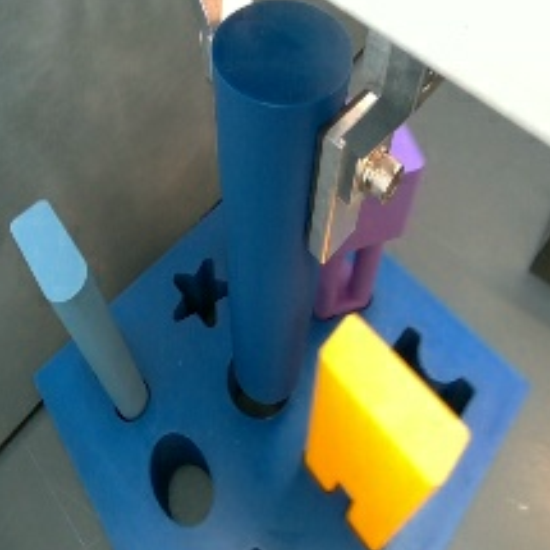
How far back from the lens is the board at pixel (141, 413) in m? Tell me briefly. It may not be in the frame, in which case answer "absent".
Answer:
Somewhere near 0.250 metres.
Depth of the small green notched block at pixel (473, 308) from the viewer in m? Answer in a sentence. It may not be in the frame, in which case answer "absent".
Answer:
absent
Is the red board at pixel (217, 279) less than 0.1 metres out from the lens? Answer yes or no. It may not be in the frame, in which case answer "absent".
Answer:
absent
